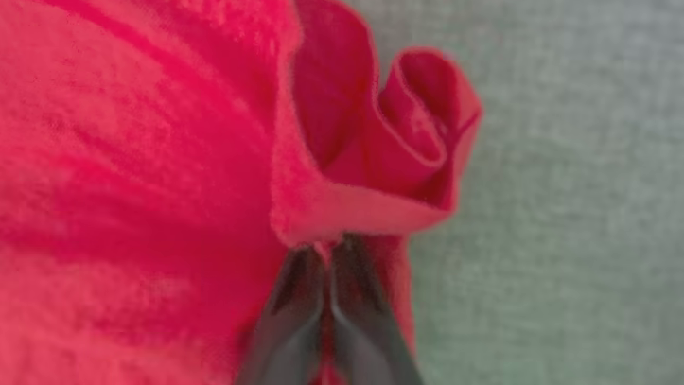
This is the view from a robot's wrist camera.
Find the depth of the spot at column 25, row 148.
Around 11.0 cm.

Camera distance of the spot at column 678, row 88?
Around 10.0 cm.

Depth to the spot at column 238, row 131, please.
Around 10.7 cm.

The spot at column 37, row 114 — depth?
Around 10.8 cm.

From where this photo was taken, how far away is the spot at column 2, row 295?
Around 11.1 cm.

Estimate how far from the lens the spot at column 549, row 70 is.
Around 10.0 cm.

